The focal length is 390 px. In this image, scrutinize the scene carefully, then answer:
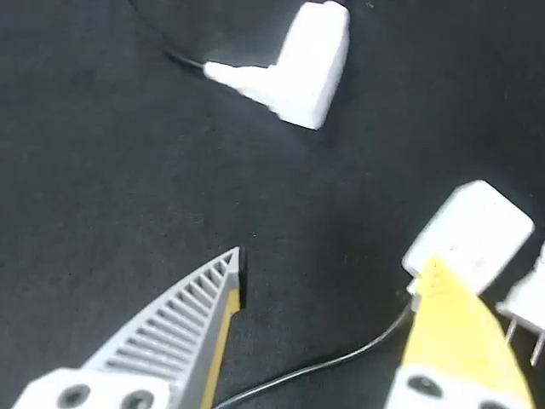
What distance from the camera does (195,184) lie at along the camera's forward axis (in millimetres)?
192

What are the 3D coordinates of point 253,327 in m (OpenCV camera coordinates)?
(-0.005, 0.059, 0.180)

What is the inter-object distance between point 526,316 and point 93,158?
0.697ft

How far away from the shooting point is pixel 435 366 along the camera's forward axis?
0.083m

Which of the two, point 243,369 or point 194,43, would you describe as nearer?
point 243,369

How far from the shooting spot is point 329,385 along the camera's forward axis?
0.571 ft

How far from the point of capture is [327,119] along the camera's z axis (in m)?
0.194

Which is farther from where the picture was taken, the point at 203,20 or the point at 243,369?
the point at 203,20

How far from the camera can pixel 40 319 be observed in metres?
0.186

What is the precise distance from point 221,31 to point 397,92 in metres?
0.096

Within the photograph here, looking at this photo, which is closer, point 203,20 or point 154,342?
point 154,342

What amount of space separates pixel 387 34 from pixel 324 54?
5.1cm

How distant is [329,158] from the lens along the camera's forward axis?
191mm

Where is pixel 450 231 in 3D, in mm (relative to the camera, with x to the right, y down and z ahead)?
(78, 13, 161)

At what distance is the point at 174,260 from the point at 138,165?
0.051 m

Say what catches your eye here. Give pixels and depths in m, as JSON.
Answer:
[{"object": "socket", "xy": [472, 228], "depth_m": 0.161}]

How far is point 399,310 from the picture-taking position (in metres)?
0.178

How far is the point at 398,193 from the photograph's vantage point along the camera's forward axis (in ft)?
0.611
